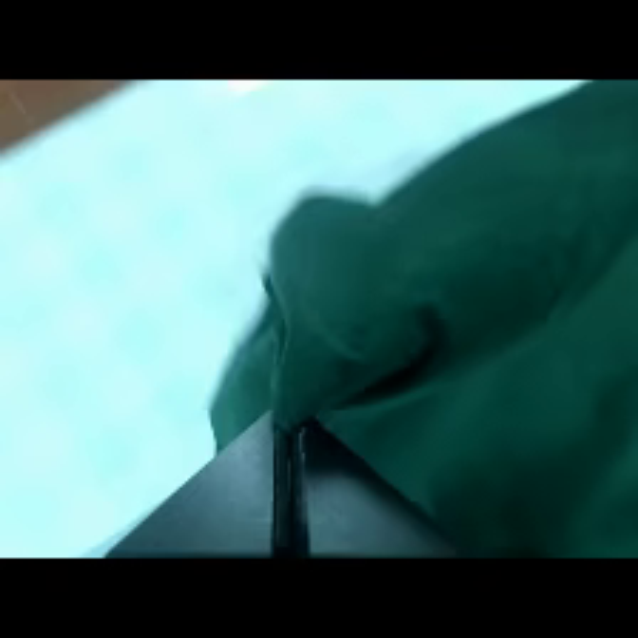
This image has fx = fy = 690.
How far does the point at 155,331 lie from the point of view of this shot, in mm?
roughly 622 mm
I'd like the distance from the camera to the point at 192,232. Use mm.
roughly 651 mm
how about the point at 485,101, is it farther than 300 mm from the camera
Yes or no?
yes
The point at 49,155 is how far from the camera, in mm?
roughly 673 mm
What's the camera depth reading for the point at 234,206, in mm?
roughly 659 mm
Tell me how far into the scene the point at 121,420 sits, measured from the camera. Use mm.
roughly 599 mm
